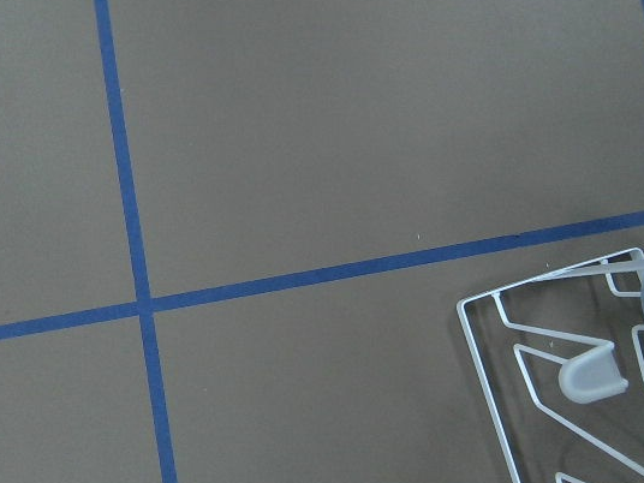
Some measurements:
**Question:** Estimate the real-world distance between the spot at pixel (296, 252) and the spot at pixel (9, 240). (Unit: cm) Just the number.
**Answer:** 20.9

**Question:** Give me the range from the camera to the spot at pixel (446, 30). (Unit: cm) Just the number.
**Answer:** 41.7

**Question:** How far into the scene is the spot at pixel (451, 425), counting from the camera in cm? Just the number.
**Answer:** 38.6

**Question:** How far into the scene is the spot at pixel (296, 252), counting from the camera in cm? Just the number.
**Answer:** 40.0

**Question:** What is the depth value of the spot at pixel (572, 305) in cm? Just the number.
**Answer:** 39.4

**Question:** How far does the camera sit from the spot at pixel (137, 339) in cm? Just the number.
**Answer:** 39.4

